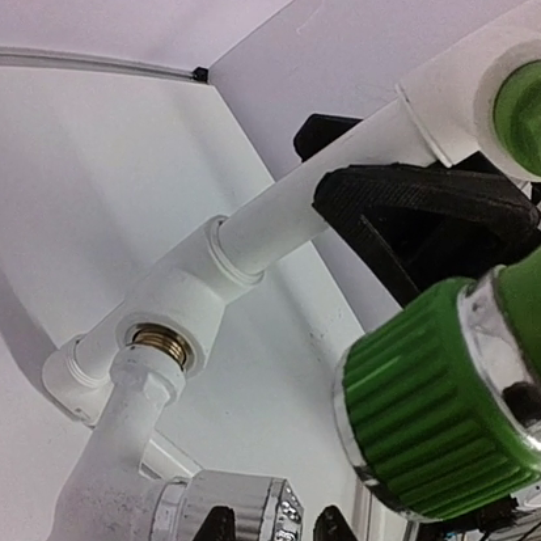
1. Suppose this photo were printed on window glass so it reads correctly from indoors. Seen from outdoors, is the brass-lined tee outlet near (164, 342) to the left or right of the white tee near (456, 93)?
right
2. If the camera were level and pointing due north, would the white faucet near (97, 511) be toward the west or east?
west
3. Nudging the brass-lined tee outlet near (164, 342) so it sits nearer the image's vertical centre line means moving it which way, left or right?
right
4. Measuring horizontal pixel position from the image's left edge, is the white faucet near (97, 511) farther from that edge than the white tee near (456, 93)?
no
